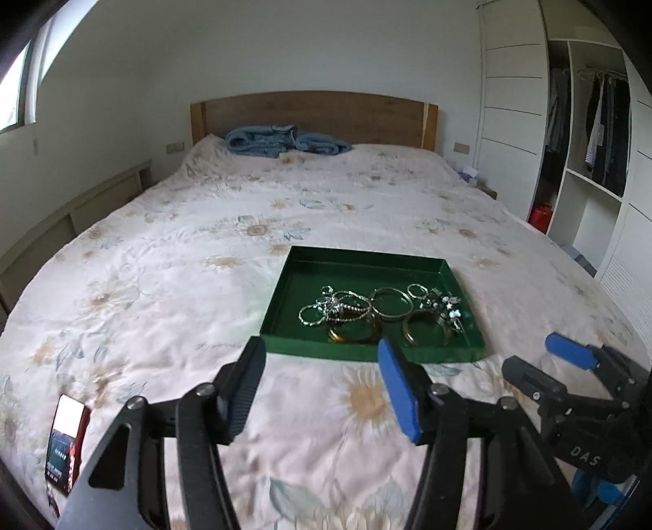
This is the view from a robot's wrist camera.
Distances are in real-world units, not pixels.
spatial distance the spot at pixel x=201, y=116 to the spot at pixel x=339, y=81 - 102.9 centimeters
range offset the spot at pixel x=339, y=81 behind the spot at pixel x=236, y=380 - 131.9 centimeters
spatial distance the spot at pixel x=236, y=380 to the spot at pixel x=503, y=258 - 65.8 centimeters
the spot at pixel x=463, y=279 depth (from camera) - 43.9 centimeters
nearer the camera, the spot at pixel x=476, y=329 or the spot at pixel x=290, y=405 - The spot at pixel x=290, y=405
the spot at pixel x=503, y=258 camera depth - 51.3 centimeters
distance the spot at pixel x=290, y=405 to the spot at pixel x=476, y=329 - 26.9 centimeters
